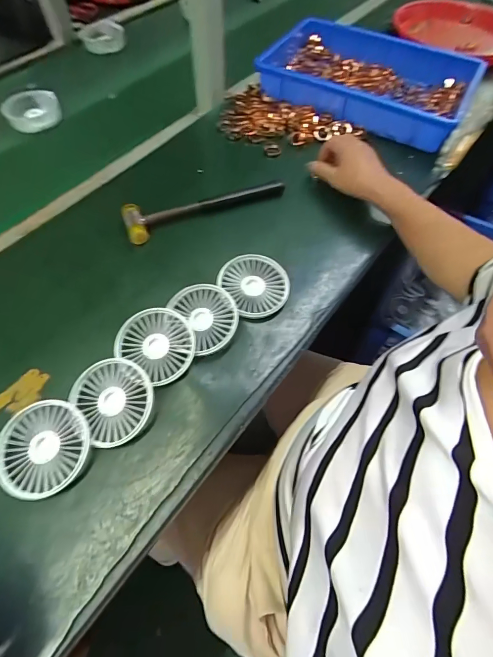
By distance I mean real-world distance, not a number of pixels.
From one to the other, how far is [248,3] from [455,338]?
116.8 cm

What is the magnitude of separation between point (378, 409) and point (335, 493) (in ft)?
0.254

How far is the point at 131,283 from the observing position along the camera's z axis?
0.471 m

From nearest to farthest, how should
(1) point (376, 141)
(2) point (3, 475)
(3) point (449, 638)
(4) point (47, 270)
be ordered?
(3) point (449, 638) < (2) point (3, 475) < (4) point (47, 270) < (1) point (376, 141)

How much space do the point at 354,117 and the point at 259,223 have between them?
0.286m

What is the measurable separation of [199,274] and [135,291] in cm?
8.8

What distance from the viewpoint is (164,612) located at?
88.5 centimetres

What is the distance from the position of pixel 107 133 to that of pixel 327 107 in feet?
1.582

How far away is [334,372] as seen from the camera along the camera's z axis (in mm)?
605

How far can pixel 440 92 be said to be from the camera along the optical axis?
703 mm

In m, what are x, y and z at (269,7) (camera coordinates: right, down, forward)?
(0.067, -0.932, 1.008)

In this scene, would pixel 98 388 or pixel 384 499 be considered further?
pixel 98 388

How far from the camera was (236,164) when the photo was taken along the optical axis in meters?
0.598

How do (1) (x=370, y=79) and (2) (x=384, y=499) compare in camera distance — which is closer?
(2) (x=384, y=499)

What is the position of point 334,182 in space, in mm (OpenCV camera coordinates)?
(129, -215, 525)

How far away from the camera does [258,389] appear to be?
40.9cm

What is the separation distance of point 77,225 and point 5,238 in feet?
0.370

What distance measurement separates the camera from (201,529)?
1.681 ft

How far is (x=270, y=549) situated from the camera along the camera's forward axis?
44.4cm

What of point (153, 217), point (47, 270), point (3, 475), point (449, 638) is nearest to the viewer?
point (449, 638)

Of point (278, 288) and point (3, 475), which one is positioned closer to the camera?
point (3, 475)

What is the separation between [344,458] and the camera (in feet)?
0.948

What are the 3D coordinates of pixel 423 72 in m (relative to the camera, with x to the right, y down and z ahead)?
(0.362, -0.526, 0.728)
